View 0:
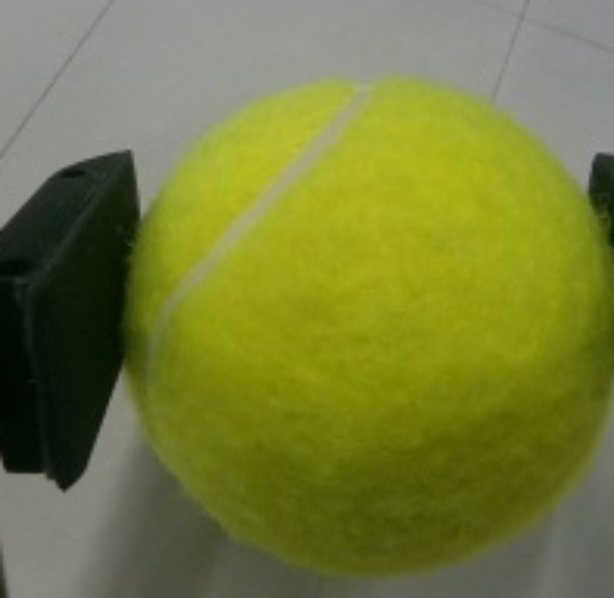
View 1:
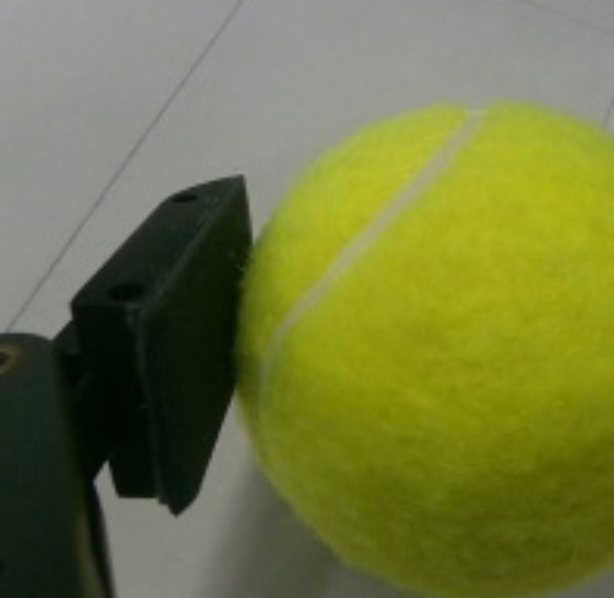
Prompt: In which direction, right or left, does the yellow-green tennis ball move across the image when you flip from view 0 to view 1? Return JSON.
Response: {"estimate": "right"}

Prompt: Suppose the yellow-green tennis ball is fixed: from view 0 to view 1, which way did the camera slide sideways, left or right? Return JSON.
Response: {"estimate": "left"}

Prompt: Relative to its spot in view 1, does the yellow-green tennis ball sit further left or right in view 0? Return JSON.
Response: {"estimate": "left"}

